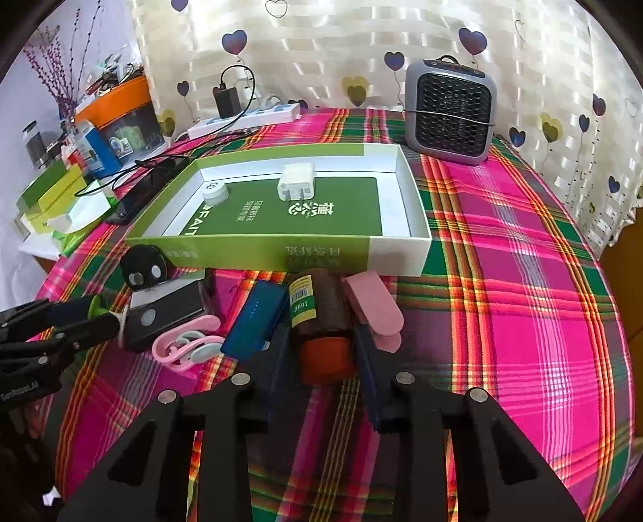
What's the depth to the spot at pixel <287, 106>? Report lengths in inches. 17.3 inches
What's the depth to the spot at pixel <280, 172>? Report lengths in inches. 10.5 inches
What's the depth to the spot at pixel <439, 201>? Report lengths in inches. 8.5 inches
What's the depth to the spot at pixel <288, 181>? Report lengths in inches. 8.5 inches
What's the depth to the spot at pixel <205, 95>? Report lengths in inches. 19.1 inches
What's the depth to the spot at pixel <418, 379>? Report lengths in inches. 2.9 inches
